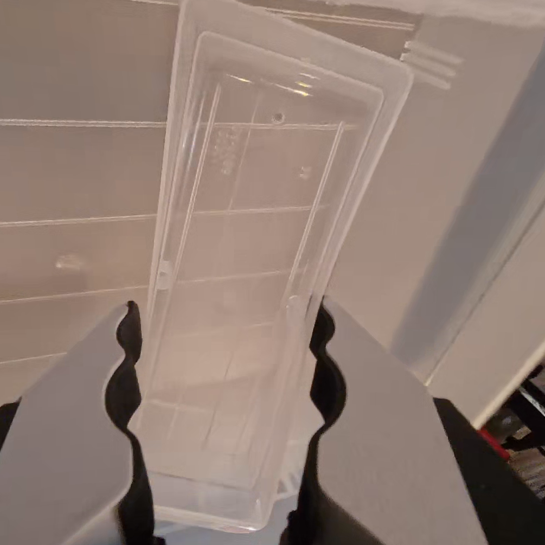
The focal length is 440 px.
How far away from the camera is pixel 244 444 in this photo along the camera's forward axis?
20.3cm

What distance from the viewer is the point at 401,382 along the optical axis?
0.098 m

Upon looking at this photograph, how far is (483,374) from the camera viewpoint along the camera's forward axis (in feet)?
1.335

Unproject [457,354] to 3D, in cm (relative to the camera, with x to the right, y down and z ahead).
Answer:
(14.8, 7.0, 36.3)

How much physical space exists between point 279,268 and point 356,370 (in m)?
0.110

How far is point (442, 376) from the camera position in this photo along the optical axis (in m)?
0.377

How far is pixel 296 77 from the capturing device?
167mm

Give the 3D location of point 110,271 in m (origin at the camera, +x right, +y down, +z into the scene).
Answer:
(-0.069, 0.001, 0.183)

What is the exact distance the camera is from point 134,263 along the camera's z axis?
18.6 cm

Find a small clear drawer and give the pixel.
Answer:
(270, 174)

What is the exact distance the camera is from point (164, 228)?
18.2cm

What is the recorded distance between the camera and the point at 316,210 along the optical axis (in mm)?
196
